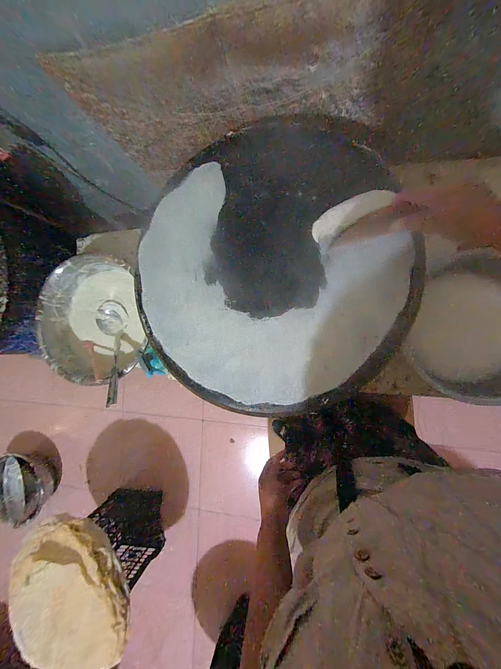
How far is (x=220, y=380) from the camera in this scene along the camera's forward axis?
0.478m

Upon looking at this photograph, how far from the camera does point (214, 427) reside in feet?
4.185

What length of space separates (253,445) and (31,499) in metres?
1.070

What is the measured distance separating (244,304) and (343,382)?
225mm

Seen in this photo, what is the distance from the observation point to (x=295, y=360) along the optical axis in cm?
45.7

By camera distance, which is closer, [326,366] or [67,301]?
[326,366]

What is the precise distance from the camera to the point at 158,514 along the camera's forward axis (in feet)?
4.685

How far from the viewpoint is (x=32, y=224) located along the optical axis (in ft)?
2.238

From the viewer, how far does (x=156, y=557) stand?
1282mm

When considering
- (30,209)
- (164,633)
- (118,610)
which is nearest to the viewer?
(30,209)

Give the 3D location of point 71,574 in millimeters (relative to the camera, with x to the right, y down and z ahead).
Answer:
(-716, 956, 1010)

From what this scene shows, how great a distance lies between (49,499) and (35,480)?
202 millimetres

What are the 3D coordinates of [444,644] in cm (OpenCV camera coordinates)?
(22.0, 35.1, 28.7)

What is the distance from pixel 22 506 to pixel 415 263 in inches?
69.98

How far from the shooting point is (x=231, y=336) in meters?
0.479

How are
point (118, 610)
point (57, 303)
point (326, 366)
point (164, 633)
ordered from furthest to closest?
point (164, 633) → point (118, 610) → point (57, 303) → point (326, 366)

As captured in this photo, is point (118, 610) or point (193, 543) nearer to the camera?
point (118, 610)

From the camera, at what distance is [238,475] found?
4.196 ft

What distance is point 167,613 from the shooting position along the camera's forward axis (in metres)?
1.200

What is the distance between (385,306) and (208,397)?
1.168ft

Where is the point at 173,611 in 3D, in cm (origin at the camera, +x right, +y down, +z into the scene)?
(-36.6, 131.9, 120.6)

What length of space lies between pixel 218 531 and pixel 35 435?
101.0 centimetres

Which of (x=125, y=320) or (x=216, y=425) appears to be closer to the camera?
(x=125, y=320)
